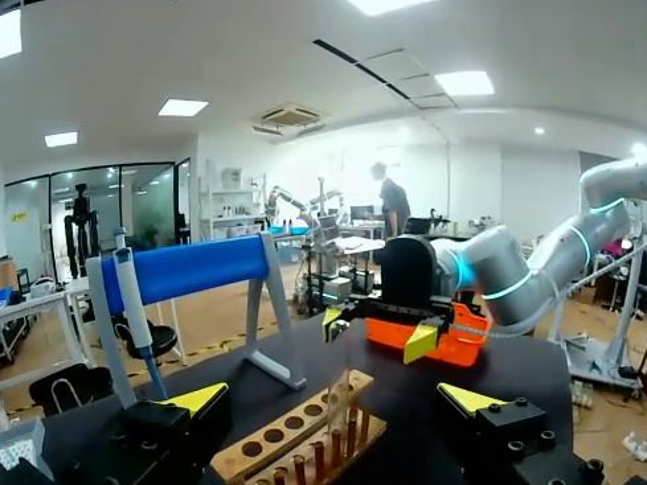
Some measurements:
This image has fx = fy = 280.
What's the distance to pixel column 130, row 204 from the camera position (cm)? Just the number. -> 472.2
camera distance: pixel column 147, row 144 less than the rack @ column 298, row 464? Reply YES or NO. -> NO
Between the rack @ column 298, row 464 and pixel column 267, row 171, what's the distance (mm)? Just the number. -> 5670
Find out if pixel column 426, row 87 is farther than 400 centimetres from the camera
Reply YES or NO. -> NO
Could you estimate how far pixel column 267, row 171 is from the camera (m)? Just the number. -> 5.514
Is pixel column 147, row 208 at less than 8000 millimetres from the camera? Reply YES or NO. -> YES
